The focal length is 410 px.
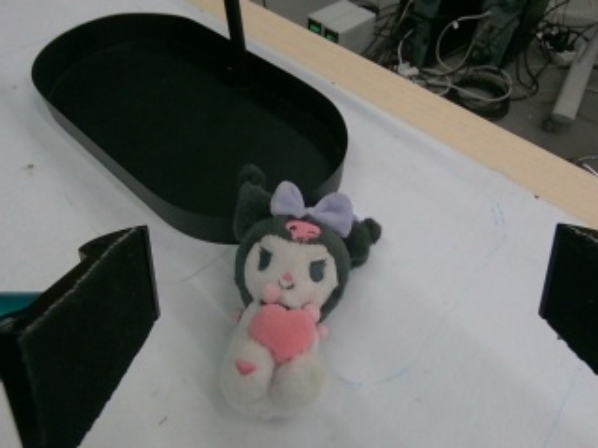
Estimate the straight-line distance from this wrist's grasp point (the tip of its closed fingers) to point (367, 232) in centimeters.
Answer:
14.1

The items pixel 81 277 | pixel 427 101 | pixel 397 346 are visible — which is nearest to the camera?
pixel 81 277

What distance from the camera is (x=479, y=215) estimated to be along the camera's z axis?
0.943ft

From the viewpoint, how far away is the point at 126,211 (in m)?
0.29

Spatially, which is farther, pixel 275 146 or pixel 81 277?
pixel 275 146

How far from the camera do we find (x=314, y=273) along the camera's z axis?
0.656 feet

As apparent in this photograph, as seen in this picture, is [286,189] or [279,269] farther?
[286,189]

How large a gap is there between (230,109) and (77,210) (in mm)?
148

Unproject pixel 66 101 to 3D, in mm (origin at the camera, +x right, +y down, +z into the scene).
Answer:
(-206, -109, 361)

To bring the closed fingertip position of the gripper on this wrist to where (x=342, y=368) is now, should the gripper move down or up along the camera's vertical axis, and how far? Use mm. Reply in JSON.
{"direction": "down", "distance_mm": 73}

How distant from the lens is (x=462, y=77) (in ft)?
4.86

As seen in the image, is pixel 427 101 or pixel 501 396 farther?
pixel 427 101

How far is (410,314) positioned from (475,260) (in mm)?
62

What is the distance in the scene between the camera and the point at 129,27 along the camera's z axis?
1.319ft

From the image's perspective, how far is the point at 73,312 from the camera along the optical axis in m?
0.06

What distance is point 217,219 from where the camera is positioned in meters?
0.25

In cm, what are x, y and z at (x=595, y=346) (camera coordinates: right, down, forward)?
(5.7, 2.4, 7.7)

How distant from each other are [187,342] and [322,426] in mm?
86

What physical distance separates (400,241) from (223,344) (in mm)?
132

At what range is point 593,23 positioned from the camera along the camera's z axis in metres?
1.69

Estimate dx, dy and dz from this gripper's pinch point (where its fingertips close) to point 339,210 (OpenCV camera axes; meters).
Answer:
(0.013, -0.014, 0.117)

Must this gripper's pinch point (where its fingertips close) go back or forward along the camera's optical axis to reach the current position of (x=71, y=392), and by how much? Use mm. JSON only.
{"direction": "back", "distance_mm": 50}

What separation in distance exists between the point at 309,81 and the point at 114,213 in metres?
0.22

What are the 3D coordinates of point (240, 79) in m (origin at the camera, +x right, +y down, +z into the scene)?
(-0.053, -0.131, 0.367)

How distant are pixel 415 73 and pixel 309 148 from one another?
1.32 m

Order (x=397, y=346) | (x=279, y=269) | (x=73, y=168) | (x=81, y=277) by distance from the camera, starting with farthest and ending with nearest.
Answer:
(x=73, y=168), (x=397, y=346), (x=279, y=269), (x=81, y=277)

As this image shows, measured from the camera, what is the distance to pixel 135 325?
81mm
